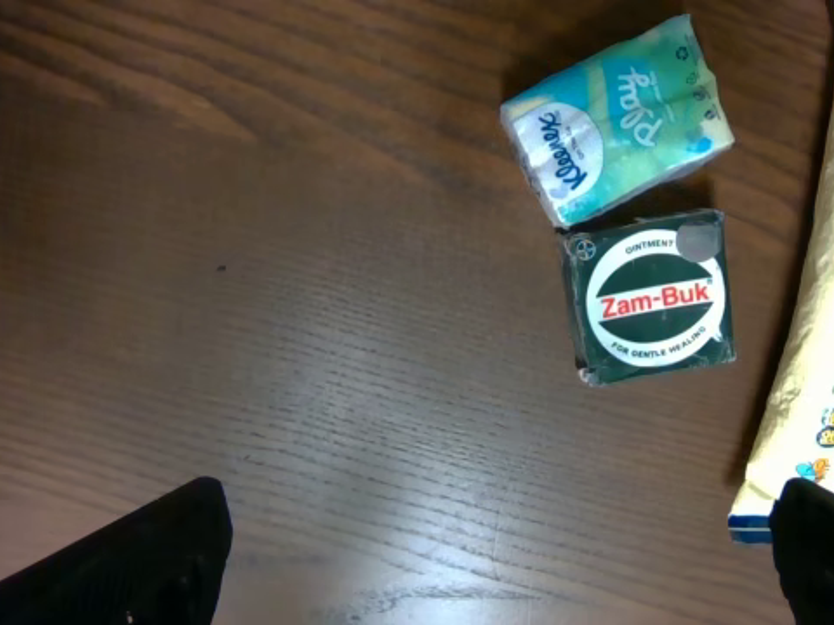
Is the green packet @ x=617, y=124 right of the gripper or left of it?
It's right for the green packet @ x=617, y=124.

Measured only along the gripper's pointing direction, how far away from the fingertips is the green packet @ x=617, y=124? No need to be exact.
0.14 meters forward.

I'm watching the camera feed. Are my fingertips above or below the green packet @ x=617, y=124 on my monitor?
In the frame, the fingertips are below the green packet @ x=617, y=124.

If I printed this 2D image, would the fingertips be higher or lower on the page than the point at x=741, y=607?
The fingertips are higher in the 2D image.

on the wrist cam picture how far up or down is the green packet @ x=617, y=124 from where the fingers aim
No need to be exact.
0.04 meters up relative to the gripper axis.

